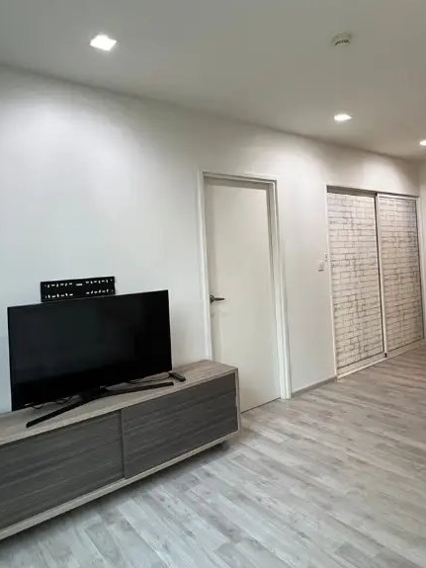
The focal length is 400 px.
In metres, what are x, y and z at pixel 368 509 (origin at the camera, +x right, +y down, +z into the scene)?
(0.85, 1.20, 2.23)

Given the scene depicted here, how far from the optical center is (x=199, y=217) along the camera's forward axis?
129 inches

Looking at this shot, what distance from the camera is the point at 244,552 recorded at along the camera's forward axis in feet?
6.58

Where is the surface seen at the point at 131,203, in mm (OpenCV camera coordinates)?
(-584, -608, 2924)

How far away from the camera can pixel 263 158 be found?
368cm

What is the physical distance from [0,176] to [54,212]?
366mm

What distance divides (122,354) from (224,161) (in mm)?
1839

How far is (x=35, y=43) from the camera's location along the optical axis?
7.10 ft

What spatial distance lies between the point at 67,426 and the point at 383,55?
9.53ft

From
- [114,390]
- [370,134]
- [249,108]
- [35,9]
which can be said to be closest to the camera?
[35,9]

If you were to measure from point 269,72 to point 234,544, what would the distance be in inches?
109

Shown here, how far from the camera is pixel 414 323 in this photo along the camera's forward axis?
5.57 metres

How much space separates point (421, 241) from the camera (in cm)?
563

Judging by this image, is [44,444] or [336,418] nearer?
[44,444]

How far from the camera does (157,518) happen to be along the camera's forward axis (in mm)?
2340

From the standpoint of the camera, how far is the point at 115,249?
112 inches

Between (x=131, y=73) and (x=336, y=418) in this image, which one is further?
(x=336, y=418)

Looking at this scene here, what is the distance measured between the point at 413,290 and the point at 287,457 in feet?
12.4

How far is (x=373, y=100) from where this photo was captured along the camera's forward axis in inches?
121

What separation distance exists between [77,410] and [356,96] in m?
2.99

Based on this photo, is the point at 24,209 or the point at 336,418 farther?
the point at 336,418

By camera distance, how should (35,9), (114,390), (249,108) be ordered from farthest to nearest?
(249,108) → (114,390) → (35,9)

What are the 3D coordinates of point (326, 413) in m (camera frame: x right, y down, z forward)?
(1.01, 1.11, 3.55)
